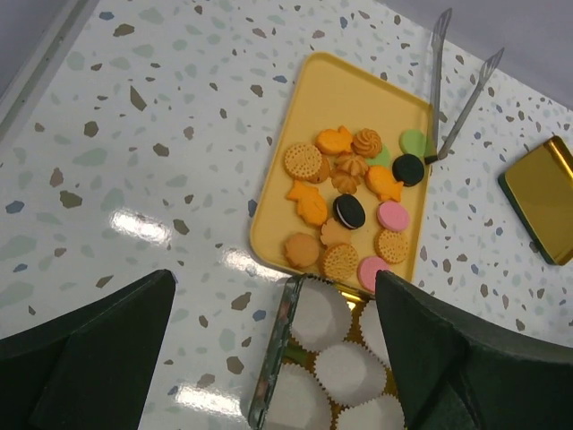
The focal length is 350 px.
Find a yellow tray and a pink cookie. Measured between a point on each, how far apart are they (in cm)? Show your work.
Yellow tray: at (337, 94), depth ≈ 48.7 cm
Pink cookie: at (392, 215), depth ≈ 45.8 cm
Offset in the image plane ≈ 18.3 cm
Depth offset = 48.7 − 45.8 = 2.9 cm
Straight-line distance = √(offset in the image plane² + depth offset²) = √(18.3² + 2.9²) = 18.5 cm
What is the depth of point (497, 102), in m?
0.593
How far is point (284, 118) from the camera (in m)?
0.456
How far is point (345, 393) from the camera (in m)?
0.372
